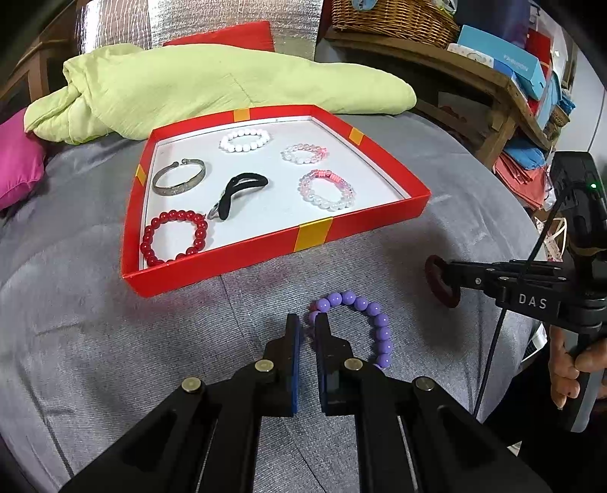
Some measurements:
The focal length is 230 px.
- nearest to cam (the red tray at (315, 237)|the green blanket at (228, 83)): the red tray
- est. distance the point at (343, 382) to the green blanket at (228, 83): 43 cm
- the point at (262, 165) z-depth: 24 cm
- depth at the point at (172, 180): 22 cm
- the point at (439, 202) vs the point at (343, 382) closest: the point at (343, 382)
- the point at (493, 214) ↔ the red tray at (315, 237) distance: 30 cm
- the point at (471, 321) distance from lens: 16 cm
- closer one (the point at (424, 292), the point at (493, 214)): the point at (424, 292)
